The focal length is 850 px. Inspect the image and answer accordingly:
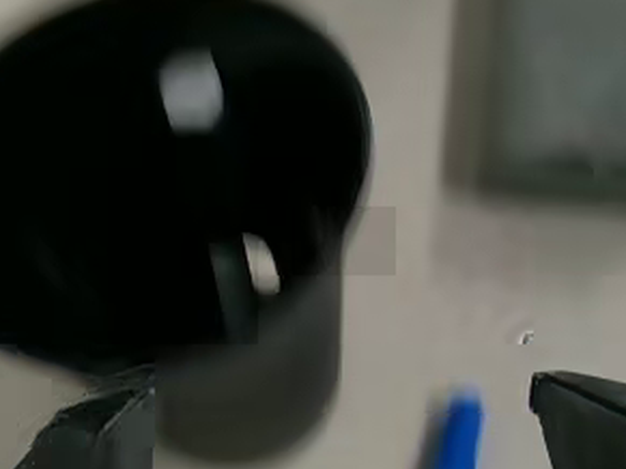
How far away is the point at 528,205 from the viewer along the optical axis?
26.8 cm

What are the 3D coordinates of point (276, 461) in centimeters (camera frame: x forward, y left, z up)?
(24.1, 1.1, -6.6)

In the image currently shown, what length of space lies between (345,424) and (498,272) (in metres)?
0.066

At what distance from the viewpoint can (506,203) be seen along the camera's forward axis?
10.58 inches

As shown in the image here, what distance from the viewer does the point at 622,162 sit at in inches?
9.91

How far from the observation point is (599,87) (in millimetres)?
260

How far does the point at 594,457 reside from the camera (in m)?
0.090

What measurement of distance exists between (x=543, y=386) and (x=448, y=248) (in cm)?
15.9

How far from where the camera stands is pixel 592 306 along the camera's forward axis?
0.254 m

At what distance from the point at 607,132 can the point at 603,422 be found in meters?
0.181

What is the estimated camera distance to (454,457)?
232 mm

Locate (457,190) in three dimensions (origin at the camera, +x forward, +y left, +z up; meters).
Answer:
(0.272, -0.045, 0.013)

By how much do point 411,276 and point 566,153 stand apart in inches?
2.25

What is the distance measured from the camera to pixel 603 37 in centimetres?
26.6

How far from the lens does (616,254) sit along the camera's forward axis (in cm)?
26.0

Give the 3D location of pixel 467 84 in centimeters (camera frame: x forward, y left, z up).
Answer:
(28.5, -5.0, 4.8)
